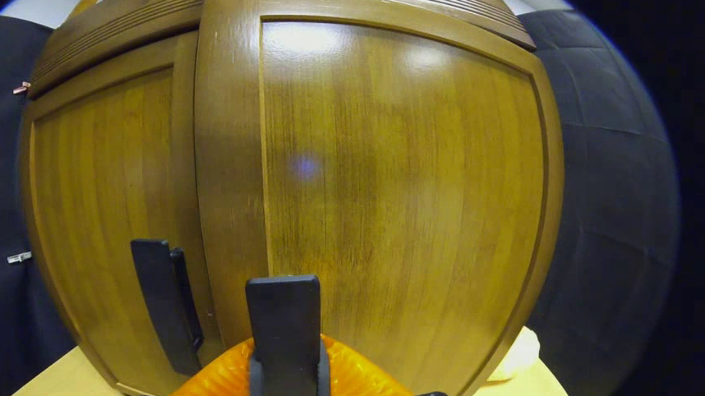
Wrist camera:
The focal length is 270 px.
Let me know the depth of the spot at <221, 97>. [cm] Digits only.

13.1

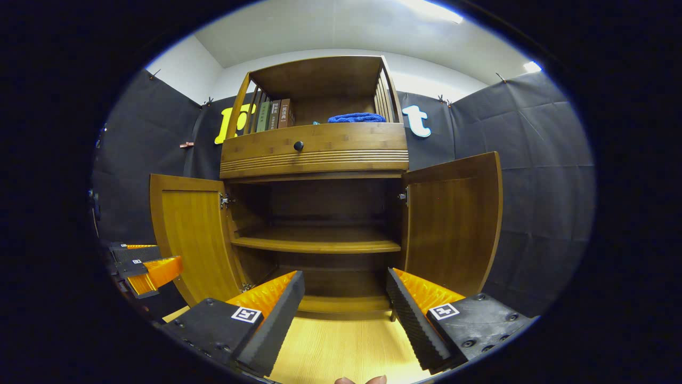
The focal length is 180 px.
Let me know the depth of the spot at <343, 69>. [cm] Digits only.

54.5

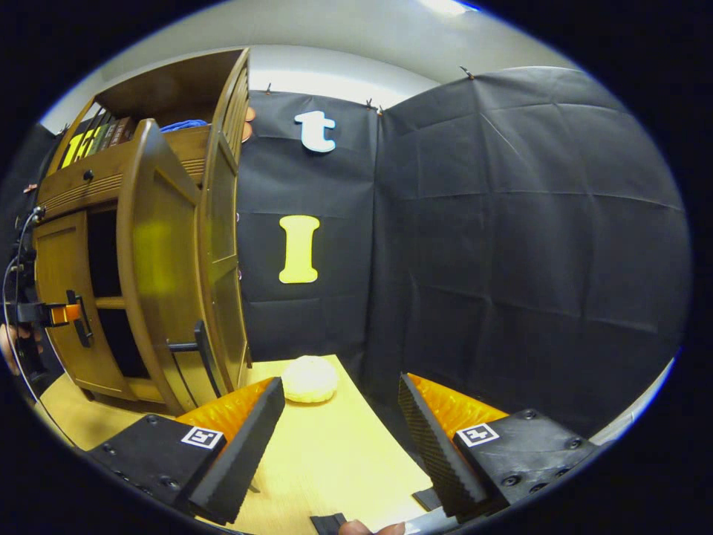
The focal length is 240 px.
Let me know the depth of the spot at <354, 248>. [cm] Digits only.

118.6

